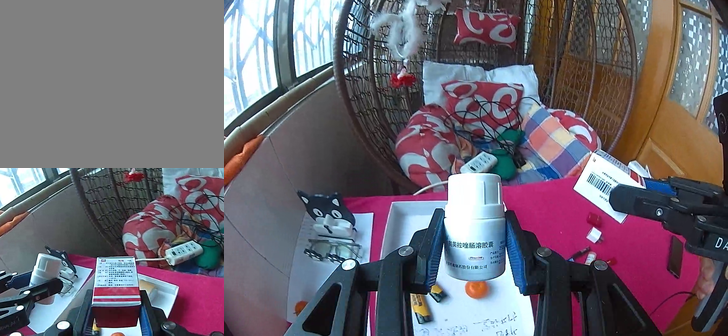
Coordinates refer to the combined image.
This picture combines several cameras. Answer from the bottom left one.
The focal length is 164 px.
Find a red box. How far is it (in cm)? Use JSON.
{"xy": [115, 292], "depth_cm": 10.3}
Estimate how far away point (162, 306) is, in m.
0.402
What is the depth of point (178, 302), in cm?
39.6
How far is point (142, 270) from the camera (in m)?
0.518
